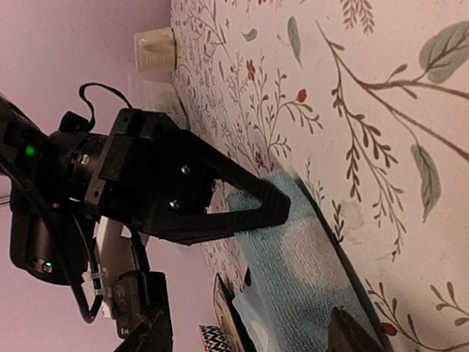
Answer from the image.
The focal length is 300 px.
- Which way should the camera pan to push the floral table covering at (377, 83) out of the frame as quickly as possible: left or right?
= left
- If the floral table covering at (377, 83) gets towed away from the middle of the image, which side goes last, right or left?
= left
